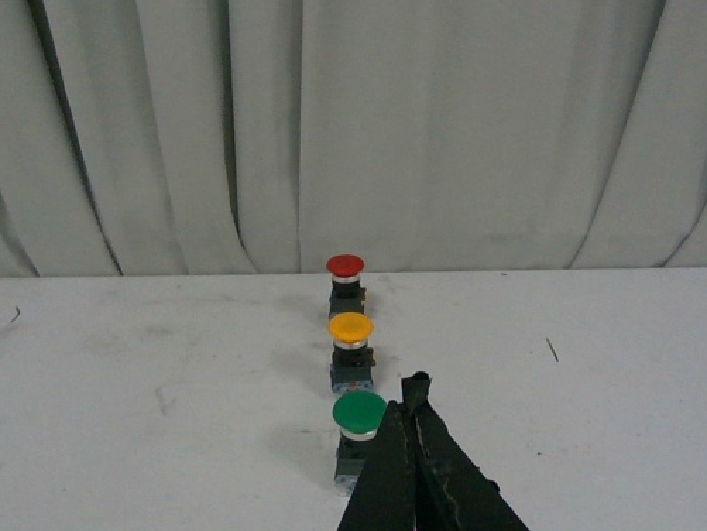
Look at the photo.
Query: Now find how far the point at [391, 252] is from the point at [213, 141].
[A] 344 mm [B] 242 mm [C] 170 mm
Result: B
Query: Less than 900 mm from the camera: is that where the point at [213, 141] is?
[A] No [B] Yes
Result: B
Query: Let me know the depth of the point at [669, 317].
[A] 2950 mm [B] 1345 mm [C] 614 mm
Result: C
